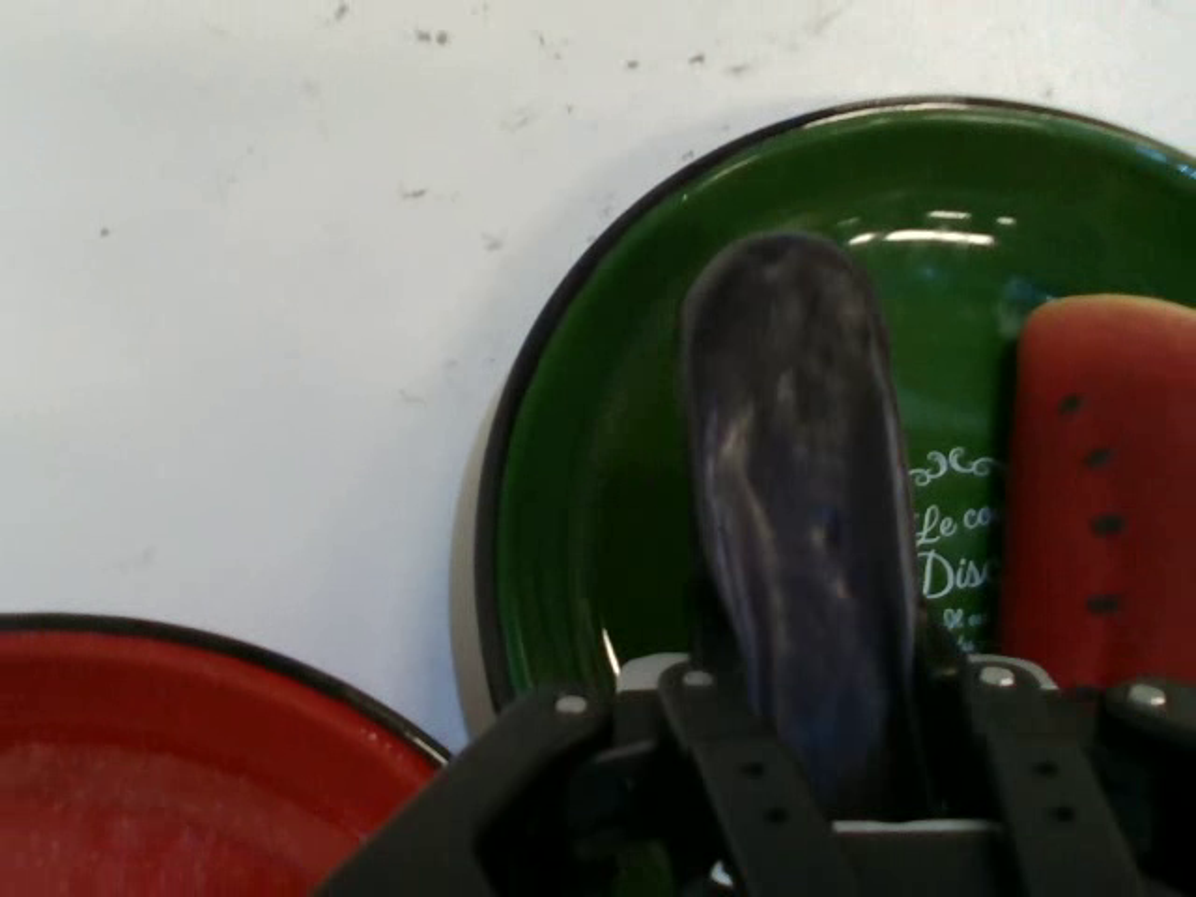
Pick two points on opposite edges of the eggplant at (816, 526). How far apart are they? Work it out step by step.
Real span ≈ 3.1 cm
Edges: (701, 540), (910, 515)
Span in the image = √((910 - 701)² + (540 - 515)²) = 210 px
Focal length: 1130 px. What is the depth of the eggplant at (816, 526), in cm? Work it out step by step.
Distance = focal length × real span / span in the image = 1130 × 3.1 / 210 = 16.7 cm
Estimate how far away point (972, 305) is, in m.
0.289
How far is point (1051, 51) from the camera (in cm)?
32.4
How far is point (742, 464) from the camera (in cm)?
16.5
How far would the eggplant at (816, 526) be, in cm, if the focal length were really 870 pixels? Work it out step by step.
Distance = focal length × real span / span in the image = 870 × 3.1 / 210 = 12.8 cm
